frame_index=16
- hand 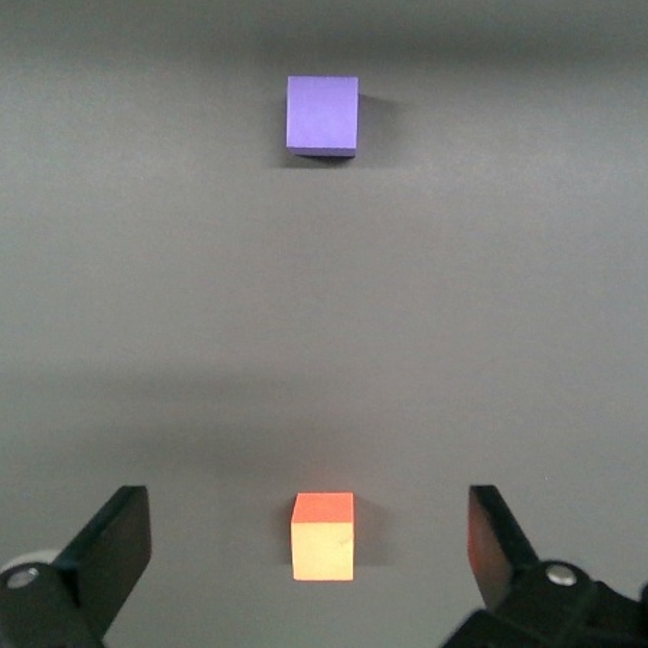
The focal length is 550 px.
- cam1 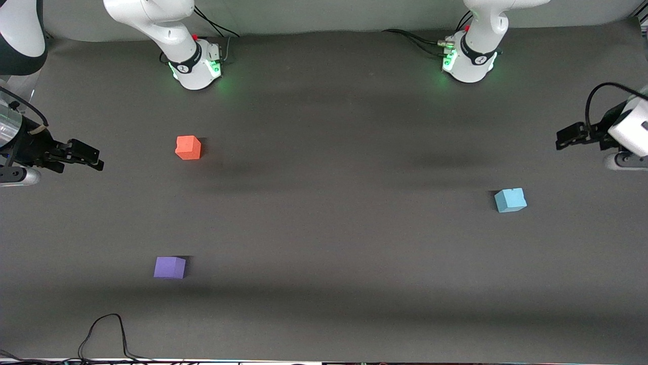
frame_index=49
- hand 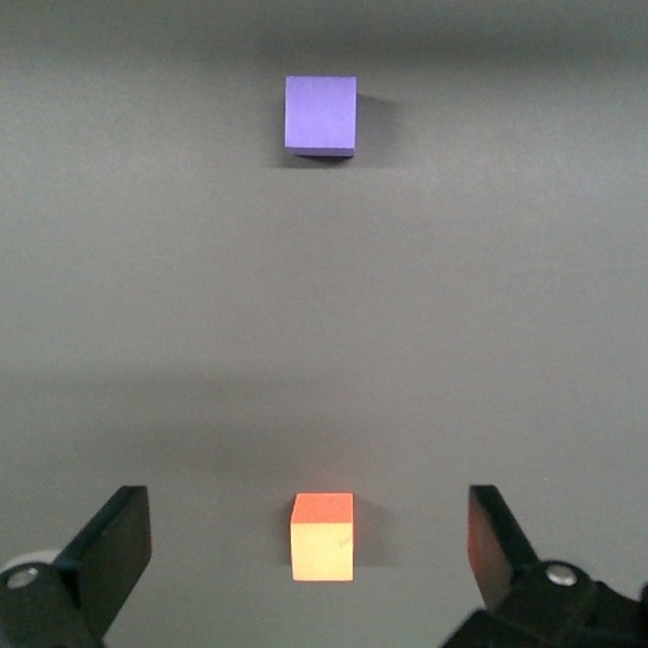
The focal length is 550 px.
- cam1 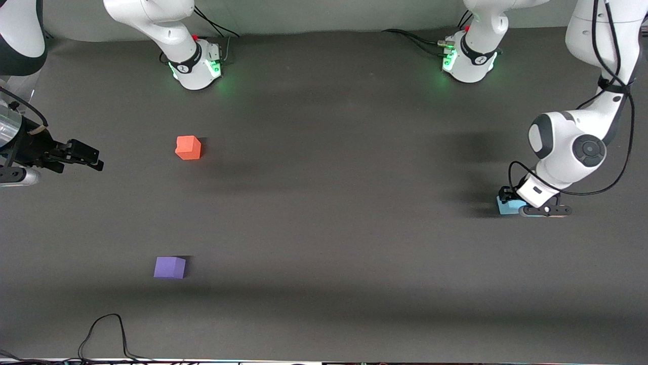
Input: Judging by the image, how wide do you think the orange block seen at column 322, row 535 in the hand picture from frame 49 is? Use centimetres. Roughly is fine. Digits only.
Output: 6
